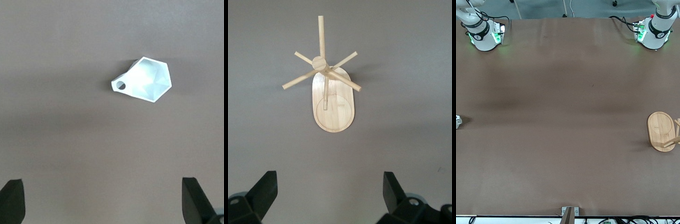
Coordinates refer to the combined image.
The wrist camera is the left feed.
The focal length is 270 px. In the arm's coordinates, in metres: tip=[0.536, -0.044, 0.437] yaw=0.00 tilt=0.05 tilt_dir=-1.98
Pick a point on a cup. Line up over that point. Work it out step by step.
Cup: pixel (146, 78)
Spot straight below the gripper: (117, 83)
Gap right in the image ≈ 0.061 m
Gap up in the image ≈ 0.008 m
Image right, in the arm's axes = (cos(yaw), sin(yaw)) = (cos(0.00), sin(0.00)) = (1.000, 0.000)
Image up, in the arm's axes = (-sin(yaw), cos(yaw)) = (0.000, 1.000)
Move = gap right · image right + gap up · image up = 0.061 · (1.000, 0.000) + 0.008 · (0.000, 1.000) = (0.061, 0.008) m
Goal = tip + move = (0.536, -0.044) + (0.061, 0.008) = (0.597, -0.036) m
Distance to move = √(0.061² + 0.008²) = 0.062 m
Already lined up (within 0.02 m)? 0.062 ≥ 0.02, so no
